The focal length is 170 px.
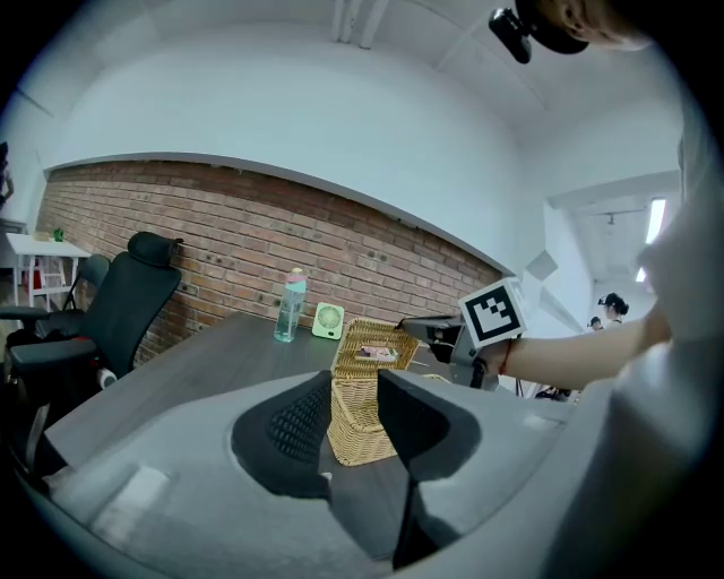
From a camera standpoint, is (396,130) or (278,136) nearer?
(278,136)

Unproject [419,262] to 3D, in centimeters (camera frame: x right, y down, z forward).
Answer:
(34.1, -14.3, 96.4)

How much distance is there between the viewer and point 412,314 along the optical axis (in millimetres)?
976

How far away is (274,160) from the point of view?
59.9cm

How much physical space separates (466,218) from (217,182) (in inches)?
54.82

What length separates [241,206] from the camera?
69.6 cm

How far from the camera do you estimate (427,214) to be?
803 millimetres

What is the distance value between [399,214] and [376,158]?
0.987 ft

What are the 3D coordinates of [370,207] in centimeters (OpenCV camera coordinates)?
(5.1, -42.8, 86.3)

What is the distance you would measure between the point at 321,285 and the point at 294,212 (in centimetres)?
39.0

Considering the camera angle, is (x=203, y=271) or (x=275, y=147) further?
(x=203, y=271)

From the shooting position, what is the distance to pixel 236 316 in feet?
2.173

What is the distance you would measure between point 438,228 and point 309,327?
2.772 ft

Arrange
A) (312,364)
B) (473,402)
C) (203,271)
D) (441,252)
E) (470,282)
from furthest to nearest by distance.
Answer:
(470,282), (441,252), (203,271), (312,364), (473,402)

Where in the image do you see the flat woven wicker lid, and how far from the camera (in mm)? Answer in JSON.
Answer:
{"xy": [391, 338], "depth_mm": 307}

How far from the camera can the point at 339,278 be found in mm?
850

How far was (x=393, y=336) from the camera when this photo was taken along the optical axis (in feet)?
1.002

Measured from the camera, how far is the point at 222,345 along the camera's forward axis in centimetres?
40.3
